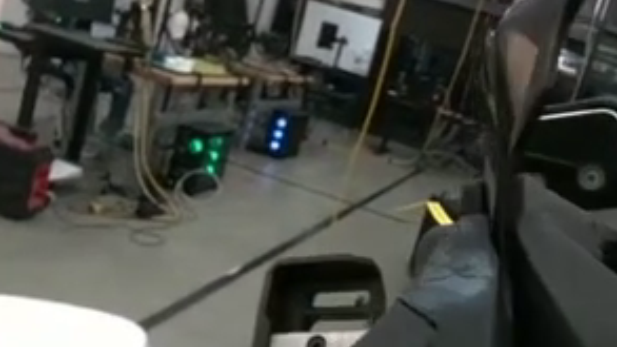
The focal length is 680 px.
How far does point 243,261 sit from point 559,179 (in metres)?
3.85

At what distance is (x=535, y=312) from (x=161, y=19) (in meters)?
5.05

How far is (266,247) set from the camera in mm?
4332

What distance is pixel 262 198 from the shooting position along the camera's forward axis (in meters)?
5.24

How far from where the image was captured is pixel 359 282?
8.70 inches

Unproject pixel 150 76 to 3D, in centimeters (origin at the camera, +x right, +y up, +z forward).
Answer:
(-94.8, 60.3, 441.3)

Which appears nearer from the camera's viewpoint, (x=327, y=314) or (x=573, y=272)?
(x=573, y=272)

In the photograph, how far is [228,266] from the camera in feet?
12.91

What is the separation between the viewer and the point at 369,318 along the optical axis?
21.4 cm

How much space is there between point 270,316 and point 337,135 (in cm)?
643.9

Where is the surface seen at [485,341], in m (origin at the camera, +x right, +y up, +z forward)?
(0.018, -0.017, 0.066)

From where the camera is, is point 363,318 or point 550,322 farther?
point 363,318

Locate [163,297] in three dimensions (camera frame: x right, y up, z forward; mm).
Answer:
(-658, -577, 3394)

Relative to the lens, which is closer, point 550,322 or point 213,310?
point 550,322

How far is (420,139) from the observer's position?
20.450 ft

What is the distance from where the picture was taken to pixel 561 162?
0.688 ft

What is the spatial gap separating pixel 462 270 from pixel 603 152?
14.5 centimetres

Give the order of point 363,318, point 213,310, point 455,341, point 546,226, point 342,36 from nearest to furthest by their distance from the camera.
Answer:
point 455,341, point 546,226, point 363,318, point 213,310, point 342,36

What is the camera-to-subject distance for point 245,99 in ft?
19.69

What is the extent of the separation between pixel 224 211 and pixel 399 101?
2.14 meters

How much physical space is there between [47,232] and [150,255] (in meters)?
0.52

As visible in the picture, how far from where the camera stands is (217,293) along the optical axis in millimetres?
3575

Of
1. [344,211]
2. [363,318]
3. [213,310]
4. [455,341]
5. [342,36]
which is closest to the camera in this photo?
[455,341]
